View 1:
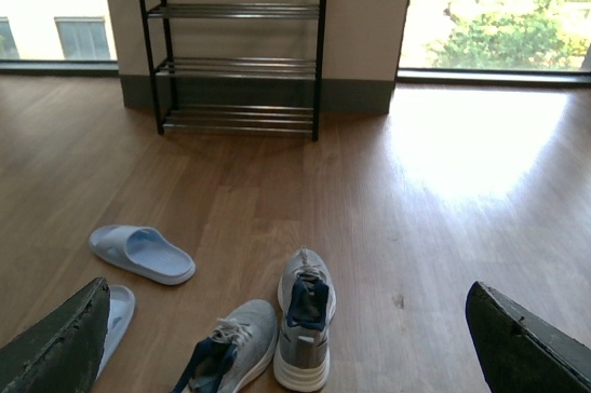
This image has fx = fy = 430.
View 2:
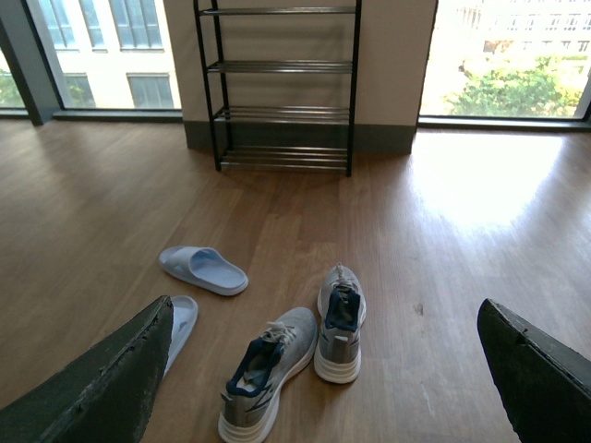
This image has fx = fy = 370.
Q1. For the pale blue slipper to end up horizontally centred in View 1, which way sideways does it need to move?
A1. right

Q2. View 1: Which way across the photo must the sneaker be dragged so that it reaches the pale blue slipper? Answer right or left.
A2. left

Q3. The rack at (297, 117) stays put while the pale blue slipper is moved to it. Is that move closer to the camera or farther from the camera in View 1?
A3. farther

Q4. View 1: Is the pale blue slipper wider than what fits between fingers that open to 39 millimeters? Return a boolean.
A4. true

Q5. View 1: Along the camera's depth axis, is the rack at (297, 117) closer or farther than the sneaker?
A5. farther

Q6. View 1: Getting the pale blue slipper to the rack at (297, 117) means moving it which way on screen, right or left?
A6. right

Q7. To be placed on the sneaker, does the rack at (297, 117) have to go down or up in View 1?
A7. down

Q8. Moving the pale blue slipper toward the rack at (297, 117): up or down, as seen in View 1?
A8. up

